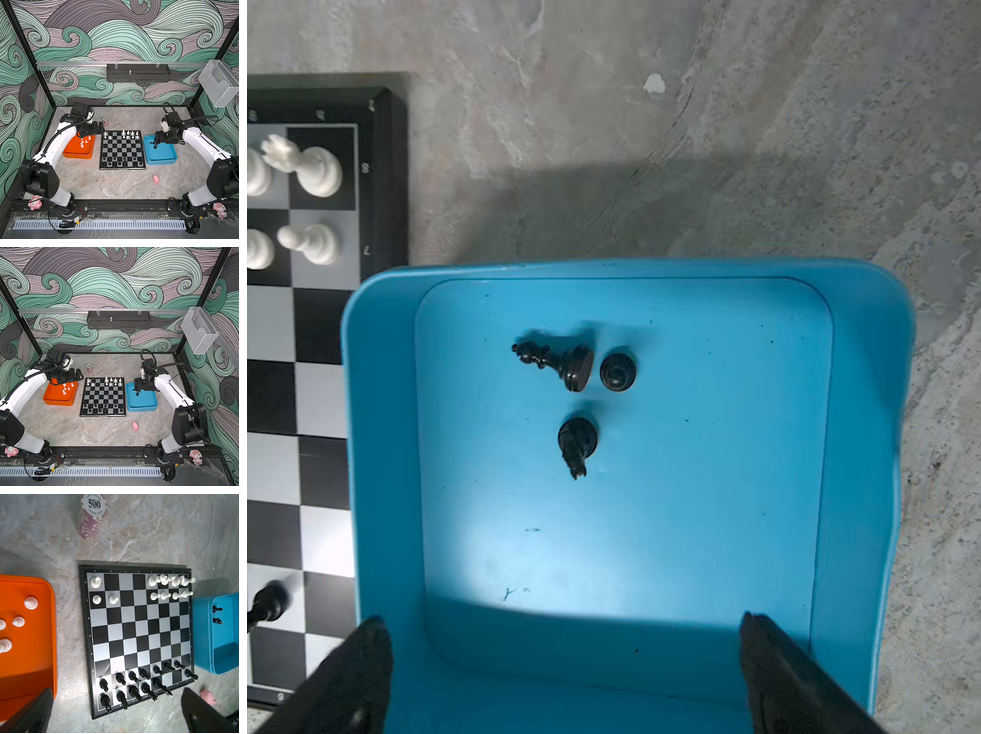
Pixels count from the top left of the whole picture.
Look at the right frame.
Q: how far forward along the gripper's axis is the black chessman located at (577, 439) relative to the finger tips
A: 9.4 centimeters forward.
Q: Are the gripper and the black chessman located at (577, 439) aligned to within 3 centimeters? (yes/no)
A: Yes.
